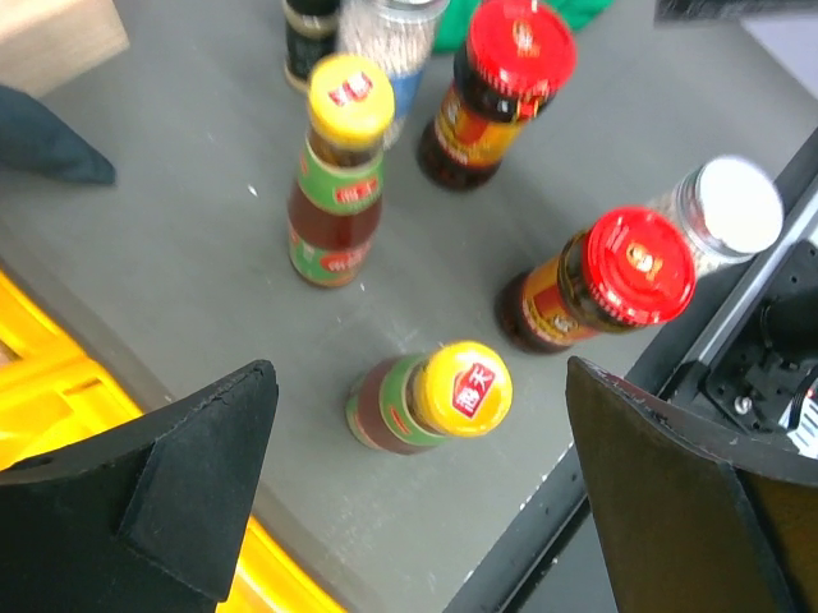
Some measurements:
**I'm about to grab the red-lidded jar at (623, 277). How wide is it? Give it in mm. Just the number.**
55

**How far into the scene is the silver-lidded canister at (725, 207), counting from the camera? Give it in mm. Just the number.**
267

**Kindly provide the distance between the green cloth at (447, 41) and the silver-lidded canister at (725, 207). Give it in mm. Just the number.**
271

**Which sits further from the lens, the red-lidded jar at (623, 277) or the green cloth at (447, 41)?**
green cloth

